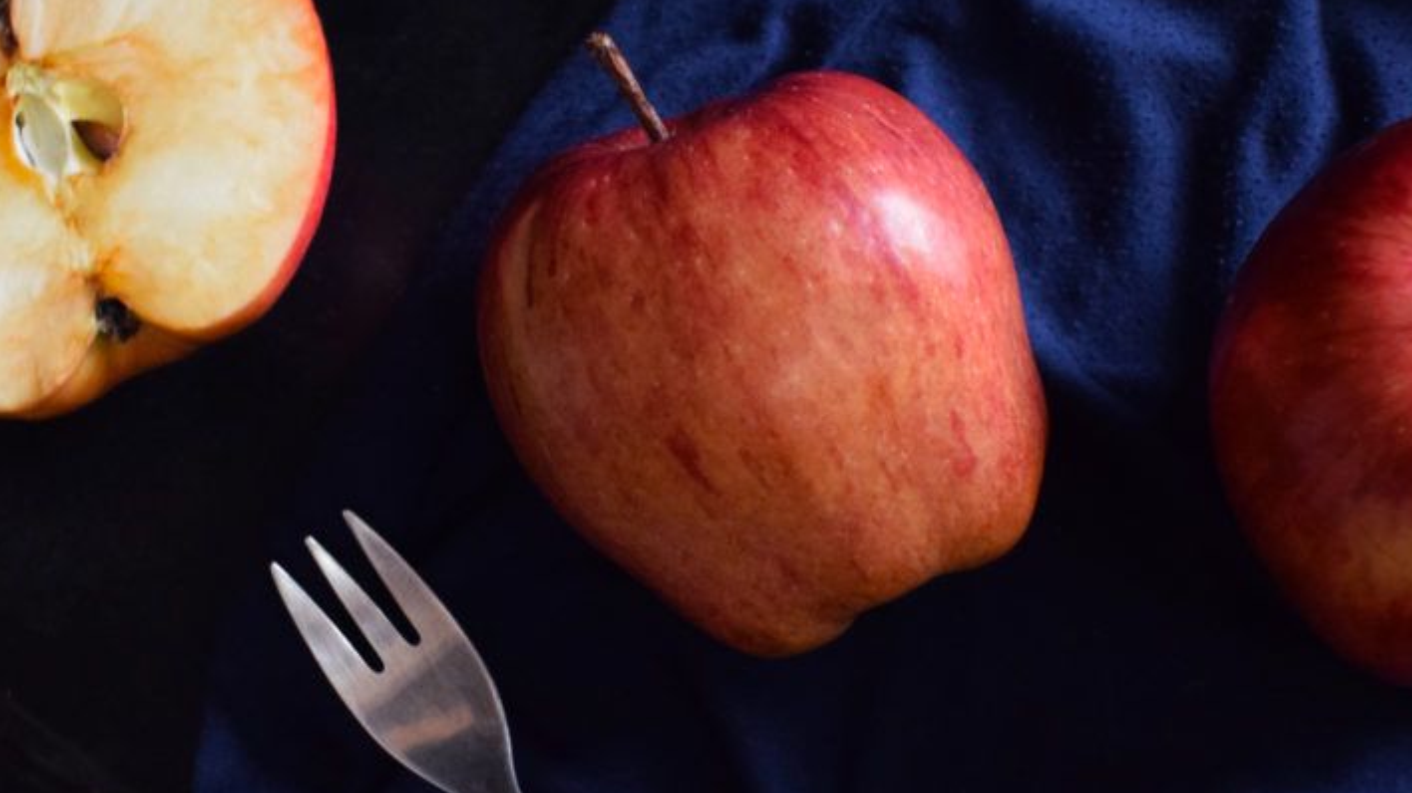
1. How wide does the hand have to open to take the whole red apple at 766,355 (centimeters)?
That'd be about 7.3 cm.
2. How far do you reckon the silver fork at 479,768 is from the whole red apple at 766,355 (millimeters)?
approx 68 mm
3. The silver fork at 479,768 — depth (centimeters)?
I'd say 38.4 cm.
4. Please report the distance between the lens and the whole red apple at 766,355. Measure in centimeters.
I'd say 36.1 cm.
